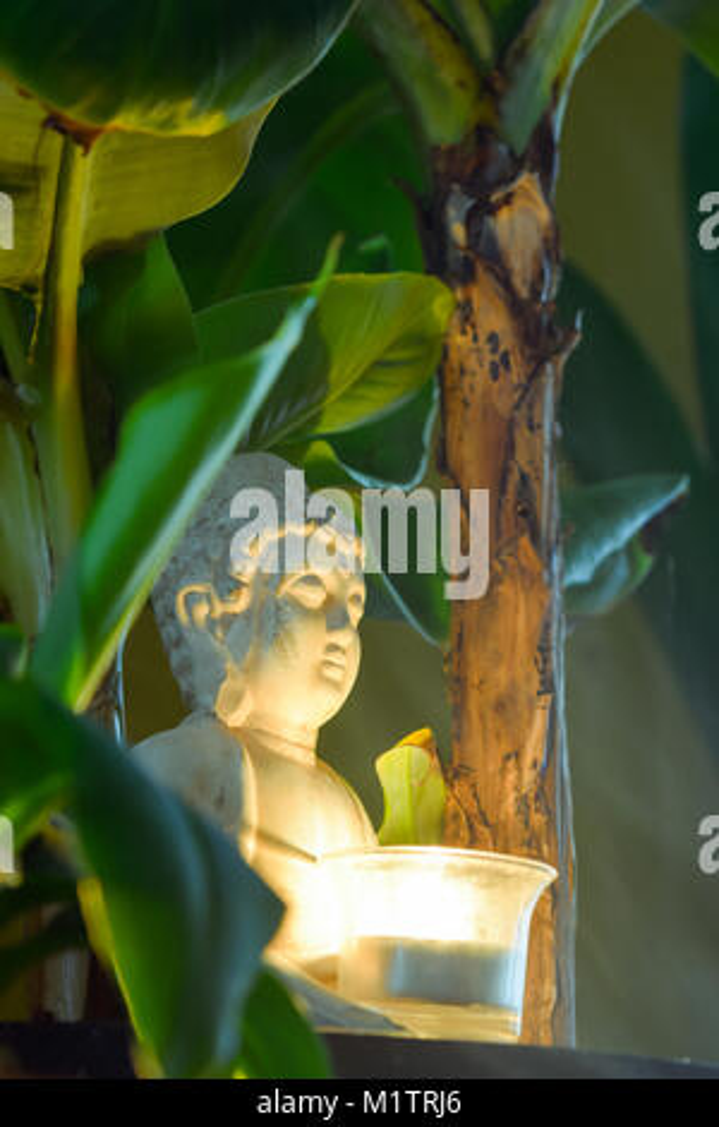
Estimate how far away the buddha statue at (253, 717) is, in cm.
179.1
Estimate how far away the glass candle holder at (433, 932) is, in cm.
170.6
